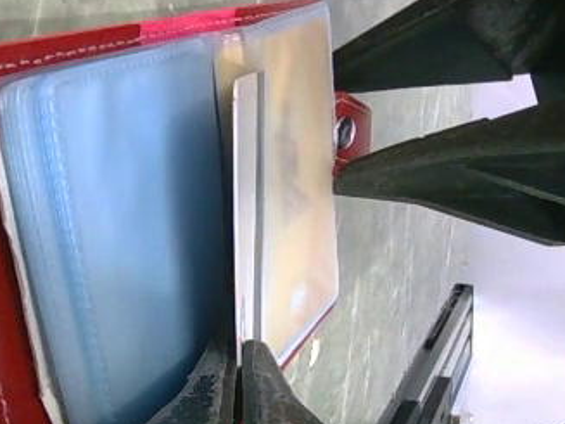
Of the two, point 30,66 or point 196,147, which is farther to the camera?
point 196,147

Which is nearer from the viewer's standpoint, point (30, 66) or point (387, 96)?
point (30, 66)

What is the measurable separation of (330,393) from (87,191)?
180 mm

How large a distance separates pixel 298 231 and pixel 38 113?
0.108 meters

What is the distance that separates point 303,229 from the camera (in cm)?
19.5

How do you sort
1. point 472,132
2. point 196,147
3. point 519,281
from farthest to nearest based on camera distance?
point 519,281 > point 472,132 > point 196,147

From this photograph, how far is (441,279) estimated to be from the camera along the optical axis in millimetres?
508

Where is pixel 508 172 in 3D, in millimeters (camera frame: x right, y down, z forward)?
(65, -11, 200)

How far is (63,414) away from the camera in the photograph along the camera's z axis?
0.336ft

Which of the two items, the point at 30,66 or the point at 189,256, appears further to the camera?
the point at 189,256

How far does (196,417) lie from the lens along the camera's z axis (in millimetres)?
101

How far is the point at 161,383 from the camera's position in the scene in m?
0.134

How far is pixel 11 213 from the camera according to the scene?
91 millimetres

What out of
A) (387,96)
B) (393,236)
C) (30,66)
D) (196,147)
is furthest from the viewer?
(393,236)

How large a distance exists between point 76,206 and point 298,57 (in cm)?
9.6

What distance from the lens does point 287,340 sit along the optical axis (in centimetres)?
19.2

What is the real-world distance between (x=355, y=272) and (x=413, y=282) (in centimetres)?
13.6

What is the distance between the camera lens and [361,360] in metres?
0.305

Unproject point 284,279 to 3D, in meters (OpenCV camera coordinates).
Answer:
(0.000, 0.019, 0.188)

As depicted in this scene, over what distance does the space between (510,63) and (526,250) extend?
47.0 cm

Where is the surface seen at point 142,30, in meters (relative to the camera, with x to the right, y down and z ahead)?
(-0.026, -0.033, 0.125)

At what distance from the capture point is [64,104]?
0.099 m
